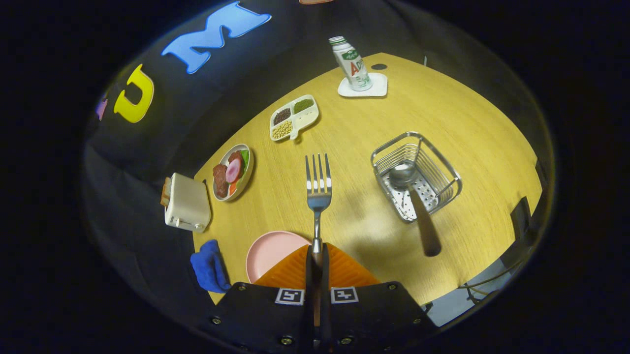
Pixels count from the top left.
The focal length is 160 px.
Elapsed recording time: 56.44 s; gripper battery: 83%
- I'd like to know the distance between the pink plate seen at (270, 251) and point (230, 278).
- Around 21.9 centimeters.
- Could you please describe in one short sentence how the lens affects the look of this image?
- The image has strong fisheye distortion, with a curved view and dark edges.
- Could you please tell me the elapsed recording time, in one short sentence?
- The elapsed recording time is 56.44 s.
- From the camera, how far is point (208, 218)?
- Around 42.2 centimeters.
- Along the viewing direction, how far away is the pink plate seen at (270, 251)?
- Around 28.7 centimeters.
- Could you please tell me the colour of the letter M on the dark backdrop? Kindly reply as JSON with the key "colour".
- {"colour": "blue"}
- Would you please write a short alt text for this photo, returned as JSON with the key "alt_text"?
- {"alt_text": "Wide-angle view from a gripper holding a fork above a wooden table set with food, a toaster, a wire basket and a carton."}
